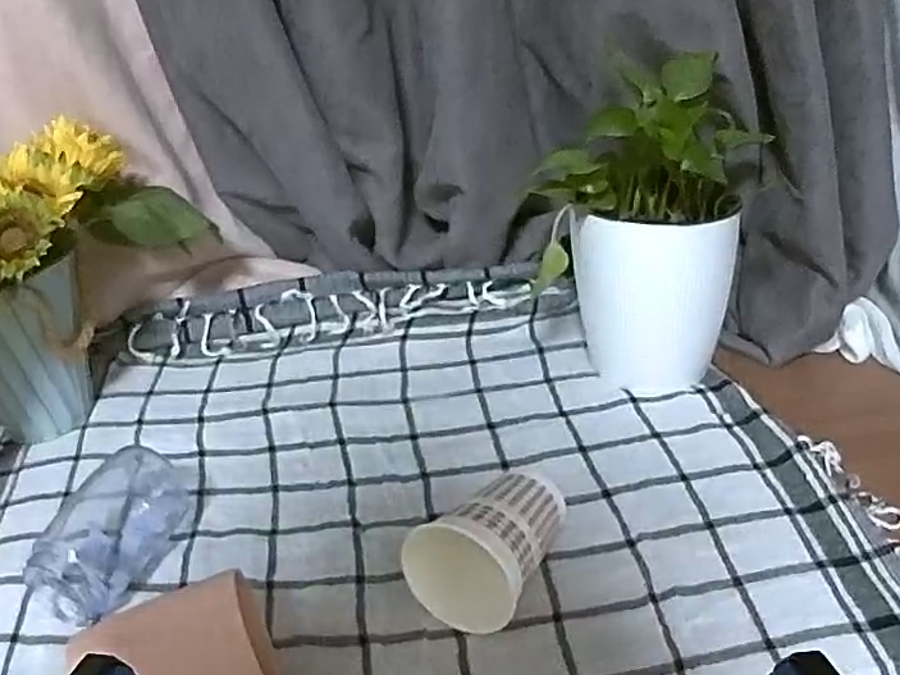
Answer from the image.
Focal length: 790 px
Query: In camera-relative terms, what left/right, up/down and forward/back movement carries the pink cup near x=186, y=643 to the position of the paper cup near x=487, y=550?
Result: Right: 15.6 cm, up: 4.5 cm and forward: 4.3 cm
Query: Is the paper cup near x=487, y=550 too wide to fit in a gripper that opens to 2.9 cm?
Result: Yes
